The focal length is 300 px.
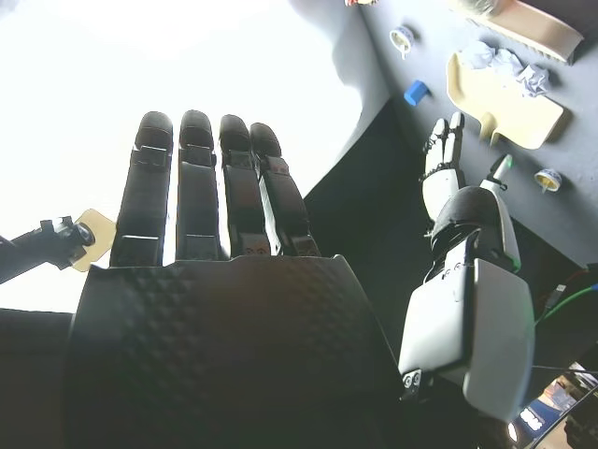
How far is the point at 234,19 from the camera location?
0.42 m

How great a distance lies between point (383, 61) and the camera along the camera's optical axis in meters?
0.60

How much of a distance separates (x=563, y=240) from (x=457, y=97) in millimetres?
435

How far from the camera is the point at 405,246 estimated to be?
786 millimetres

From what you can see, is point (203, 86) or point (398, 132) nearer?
point (203, 86)

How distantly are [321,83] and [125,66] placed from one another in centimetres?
33.3

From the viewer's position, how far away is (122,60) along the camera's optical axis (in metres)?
0.38

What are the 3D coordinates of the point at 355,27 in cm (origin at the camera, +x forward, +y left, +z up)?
(52.4, -10.0, 38.6)

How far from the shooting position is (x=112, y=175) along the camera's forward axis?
46.8 cm

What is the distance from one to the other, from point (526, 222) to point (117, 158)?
0.90m

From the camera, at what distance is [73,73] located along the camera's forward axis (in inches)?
14.02

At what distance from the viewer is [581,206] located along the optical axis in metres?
0.49

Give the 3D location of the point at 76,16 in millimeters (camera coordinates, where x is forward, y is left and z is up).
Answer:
(325, 263, 263)

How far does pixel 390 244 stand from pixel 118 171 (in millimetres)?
626

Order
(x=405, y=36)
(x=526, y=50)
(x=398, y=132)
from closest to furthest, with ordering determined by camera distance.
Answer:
(x=526, y=50) < (x=405, y=36) < (x=398, y=132)

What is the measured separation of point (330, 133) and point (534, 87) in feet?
1.24

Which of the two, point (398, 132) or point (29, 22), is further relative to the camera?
point (398, 132)

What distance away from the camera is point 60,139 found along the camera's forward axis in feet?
1.28

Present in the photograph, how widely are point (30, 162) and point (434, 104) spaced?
69.2cm

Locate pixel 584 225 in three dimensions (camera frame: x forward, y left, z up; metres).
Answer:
(0.531, -0.534, 0.029)

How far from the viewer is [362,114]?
0.67 meters

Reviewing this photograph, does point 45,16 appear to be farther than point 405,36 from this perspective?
No

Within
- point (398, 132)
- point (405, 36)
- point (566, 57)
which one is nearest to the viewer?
point (566, 57)
